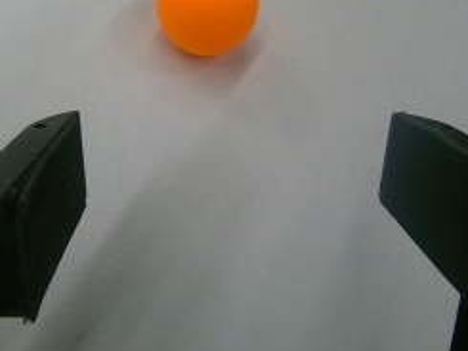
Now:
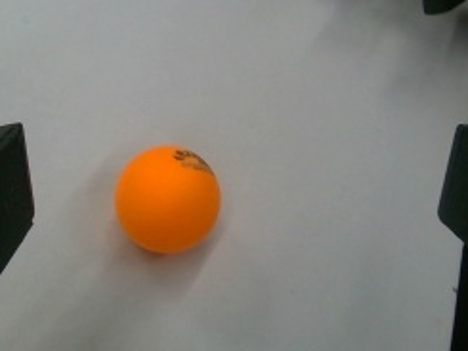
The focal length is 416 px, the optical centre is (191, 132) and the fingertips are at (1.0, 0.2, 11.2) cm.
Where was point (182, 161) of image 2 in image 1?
out of view
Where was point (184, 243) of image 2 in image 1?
[228, 42]
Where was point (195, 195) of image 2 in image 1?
out of view
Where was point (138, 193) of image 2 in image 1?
out of view
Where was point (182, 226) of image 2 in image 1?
[225, 24]
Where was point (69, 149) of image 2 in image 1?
out of view
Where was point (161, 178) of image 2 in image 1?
out of view
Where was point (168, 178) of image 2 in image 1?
out of view
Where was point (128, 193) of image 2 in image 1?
out of view
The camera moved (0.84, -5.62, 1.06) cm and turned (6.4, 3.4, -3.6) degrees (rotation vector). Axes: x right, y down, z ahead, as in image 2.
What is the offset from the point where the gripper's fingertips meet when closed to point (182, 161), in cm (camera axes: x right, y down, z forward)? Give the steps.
Match in image 1: out of view, so can't triangulate
Estimated depth ≈ 14.7 cm
Right of the camera = (x - centre x) × depth / focal length = (182 - 191) × 14.7 / 416 = -0.3 cm
Down from the camera = (y - centre y) × depth / focal length = (161 - 132) × 14.7 / 416 = 1.0 cm
Offset = (right, down, depth) - fingertips = (-0.3, 1.0, 14.7) - (1.0, 0.2, 11.2) = (-1.3, 0.8, 3.5) cm
Between the fingers? no
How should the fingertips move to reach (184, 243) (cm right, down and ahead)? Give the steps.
Match in image 1: (228, 42)
Lens distortion: small
Corrected for the turn = (228, 42) rotated by (-6.4, -3.4, 3.6) degrees = (207, 92)
Parallax in y = 92 - 243 = -151 px
Pixels from centre = 92 - 132 = -40 px
Depth = (focal length × move down - pixels from centre × move ahead) / parallax = (416 × (-5.62) - (-40) × 1.06) / (-151) = (-2337.92 - (-42.4)) / (-151) = -2295.52 / (-151) = 15.2 cm
Right of the camera = (x - centre x) × depth / focal length = (184 - 191) × 15.2 / 416 = -0.3 cm
Down from the camera = (y - centre y) × depth / focal length = (243 - 132) × 15.2 / 416 = 4.1 cm
Offset = (right, down, depth) - fingertips = (-0.3, 4.1, 15.2) - (1.0, 0.2, 11.2) = (-1.3, 3.9, 4.0) cm
Between the fingers? no
